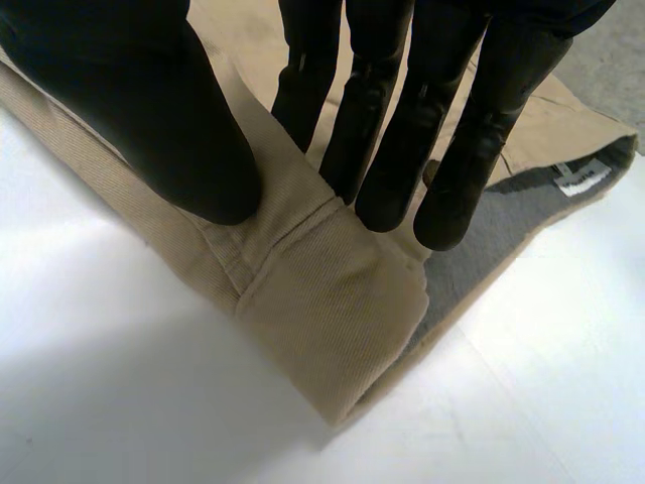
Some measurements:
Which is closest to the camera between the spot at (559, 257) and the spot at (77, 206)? The spot at (77, 206).
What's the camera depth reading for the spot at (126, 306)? 11.1 centimeters.
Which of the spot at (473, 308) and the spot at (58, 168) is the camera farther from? The spot at (473, 308).
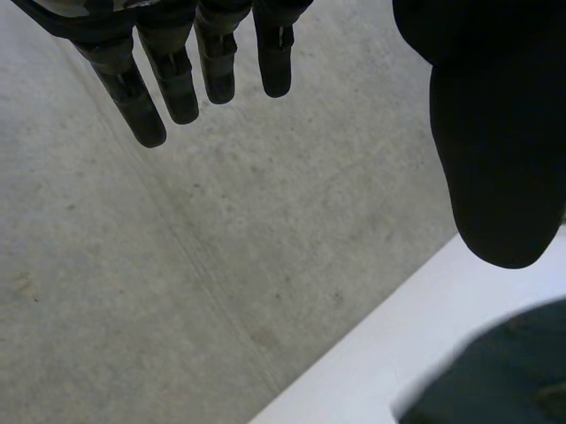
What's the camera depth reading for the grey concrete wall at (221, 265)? 66.8 centimeters.
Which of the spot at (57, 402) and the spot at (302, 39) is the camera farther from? The spot at (302, 39).
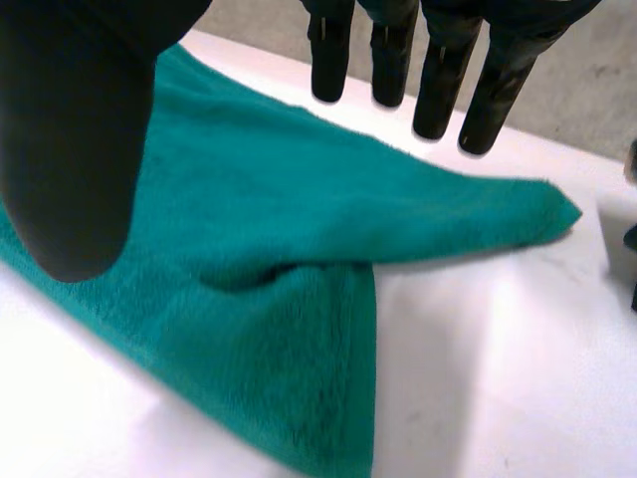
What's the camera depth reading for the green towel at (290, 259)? 23.4 centimeters.
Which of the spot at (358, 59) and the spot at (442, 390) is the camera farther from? The spot at (358, 59).
